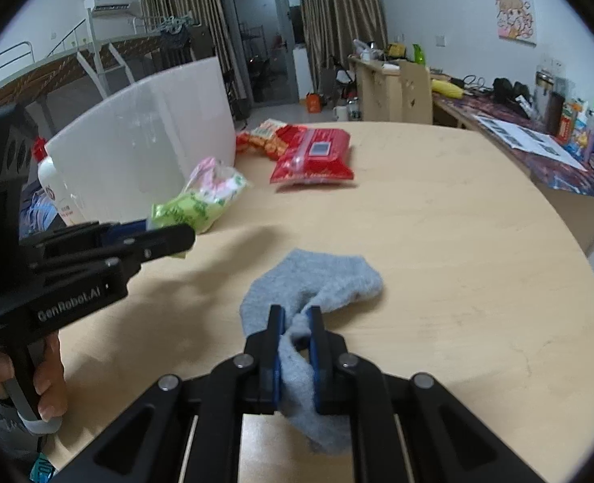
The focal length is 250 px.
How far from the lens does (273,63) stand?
2918mm

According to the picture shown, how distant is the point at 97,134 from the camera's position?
14.9 centimetres

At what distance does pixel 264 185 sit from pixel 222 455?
27.8 cm

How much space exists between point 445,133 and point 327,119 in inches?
99.69

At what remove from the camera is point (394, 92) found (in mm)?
1227

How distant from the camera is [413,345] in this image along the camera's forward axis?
13.7 cm

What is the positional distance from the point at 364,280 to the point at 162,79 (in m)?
0.210

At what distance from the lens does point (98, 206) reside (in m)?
0.206

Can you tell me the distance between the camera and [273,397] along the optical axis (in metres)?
0.064

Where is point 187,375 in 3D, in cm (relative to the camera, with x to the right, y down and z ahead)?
(-7.4, 9.1, 13.8)

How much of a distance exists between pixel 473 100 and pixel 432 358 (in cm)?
94.3

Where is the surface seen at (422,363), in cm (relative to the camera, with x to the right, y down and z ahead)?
(8.0, 7.6, 12.7)

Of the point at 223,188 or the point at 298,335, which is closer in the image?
the point at 298,335

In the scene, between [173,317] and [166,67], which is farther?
[166,67]

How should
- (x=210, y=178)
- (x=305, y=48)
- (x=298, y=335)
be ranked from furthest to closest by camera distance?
(x=305, y=48), (x=210, y=178), (x=298, y=335)

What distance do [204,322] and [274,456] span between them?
0.352 feet

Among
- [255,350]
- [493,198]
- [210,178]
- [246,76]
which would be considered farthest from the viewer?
[246,76]

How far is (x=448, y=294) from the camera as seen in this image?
15.8cm

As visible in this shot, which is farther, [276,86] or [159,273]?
[276,86]

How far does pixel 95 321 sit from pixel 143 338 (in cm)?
7.6

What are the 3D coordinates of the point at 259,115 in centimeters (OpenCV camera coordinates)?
(-50.4, -172.5, 306.4)

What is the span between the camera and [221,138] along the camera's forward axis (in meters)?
0.276

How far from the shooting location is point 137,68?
2.368 metres
